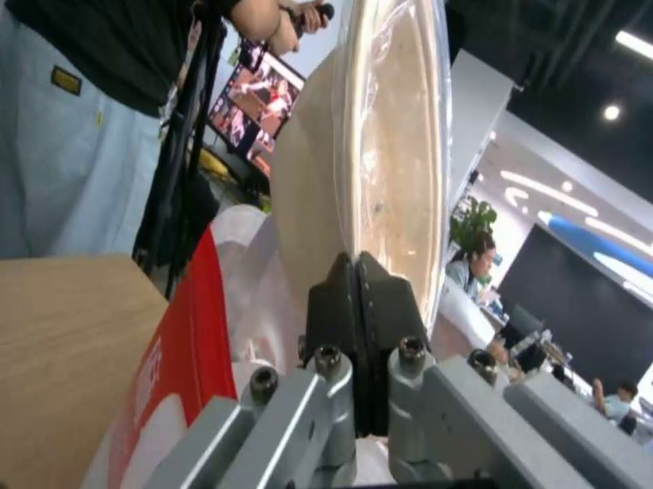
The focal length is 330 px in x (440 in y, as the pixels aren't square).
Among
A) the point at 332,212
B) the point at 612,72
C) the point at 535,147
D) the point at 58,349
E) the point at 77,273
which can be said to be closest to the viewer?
the point at 332,212

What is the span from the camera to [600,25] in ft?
10.39

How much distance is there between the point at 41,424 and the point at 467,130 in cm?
488.3

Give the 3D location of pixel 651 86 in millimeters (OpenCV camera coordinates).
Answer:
(3319, -1259, 3336)

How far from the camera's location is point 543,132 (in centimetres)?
443.8

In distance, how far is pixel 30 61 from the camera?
2.033 ft

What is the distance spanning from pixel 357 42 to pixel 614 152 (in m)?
5.44

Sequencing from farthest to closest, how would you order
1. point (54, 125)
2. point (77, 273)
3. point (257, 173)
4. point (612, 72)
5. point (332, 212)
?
point (612, 72), point (257, 173), point (54, 125), point (77, 273), point (332, 212)

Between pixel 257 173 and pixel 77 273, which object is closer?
pixel 77 273

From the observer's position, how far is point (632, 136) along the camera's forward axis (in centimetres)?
403.7

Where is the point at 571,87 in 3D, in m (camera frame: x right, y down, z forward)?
(3.078, -1.530, 4.082)

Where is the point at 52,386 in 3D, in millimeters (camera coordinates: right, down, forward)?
(-295, 110, 353)

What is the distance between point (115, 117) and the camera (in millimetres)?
688

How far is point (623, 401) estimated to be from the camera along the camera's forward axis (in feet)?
13.20

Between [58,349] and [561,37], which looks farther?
[561,37]

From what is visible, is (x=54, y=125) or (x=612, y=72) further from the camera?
(x=612, y=72)

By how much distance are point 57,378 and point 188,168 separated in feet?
2.65

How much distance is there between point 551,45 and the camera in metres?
3.72

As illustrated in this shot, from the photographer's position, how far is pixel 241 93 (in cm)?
135.9

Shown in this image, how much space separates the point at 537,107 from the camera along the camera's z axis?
4.47 metres

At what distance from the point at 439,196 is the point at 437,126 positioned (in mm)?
31

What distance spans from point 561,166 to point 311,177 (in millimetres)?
5277

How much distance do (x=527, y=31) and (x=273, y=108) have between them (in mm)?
3831
